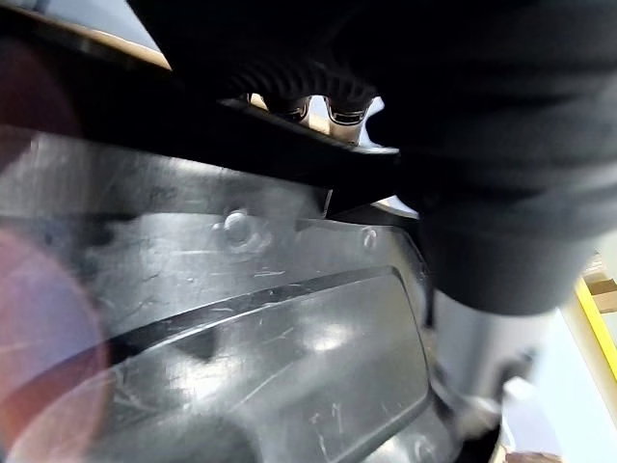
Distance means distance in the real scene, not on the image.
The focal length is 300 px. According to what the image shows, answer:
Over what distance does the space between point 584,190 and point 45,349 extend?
15.3 centimetres

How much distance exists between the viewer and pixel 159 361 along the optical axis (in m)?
0.120

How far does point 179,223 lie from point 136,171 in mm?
27

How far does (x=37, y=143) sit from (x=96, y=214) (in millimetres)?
30

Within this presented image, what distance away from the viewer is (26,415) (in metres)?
0.095

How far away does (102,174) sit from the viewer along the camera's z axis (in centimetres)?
11.9

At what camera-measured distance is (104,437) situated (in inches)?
4.14

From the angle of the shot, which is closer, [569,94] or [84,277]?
[569,94]

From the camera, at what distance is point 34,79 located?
8.7 cm

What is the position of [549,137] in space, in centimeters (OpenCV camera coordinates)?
(3.7, -1.7, 4.7)

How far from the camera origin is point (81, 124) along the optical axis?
106 mm

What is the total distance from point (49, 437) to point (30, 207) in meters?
0.077

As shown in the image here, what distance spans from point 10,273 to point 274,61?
110mm

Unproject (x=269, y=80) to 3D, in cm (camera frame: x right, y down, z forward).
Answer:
(-1.2, -4.4, 7.9)

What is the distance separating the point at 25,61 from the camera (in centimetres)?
8.1

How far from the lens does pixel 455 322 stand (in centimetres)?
7.8

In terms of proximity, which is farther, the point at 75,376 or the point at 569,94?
the point at 75,376

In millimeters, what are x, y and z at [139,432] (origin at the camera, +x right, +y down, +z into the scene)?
(-65, 68, 112)

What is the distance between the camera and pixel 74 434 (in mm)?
101

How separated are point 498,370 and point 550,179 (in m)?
0.051

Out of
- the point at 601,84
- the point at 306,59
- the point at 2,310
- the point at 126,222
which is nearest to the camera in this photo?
the point at 601,84

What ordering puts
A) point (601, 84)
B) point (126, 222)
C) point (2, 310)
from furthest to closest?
point (126, 222) > point (2, 310) > point (601, 84)
